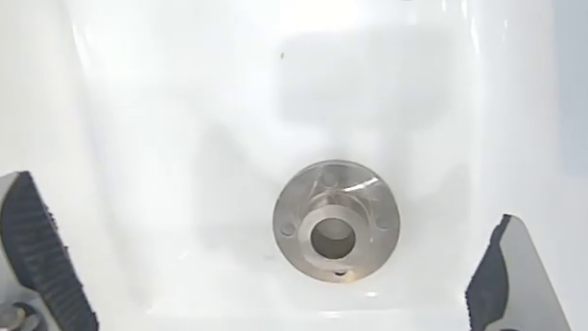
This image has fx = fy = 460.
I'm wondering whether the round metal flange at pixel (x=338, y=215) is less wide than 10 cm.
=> Yes.
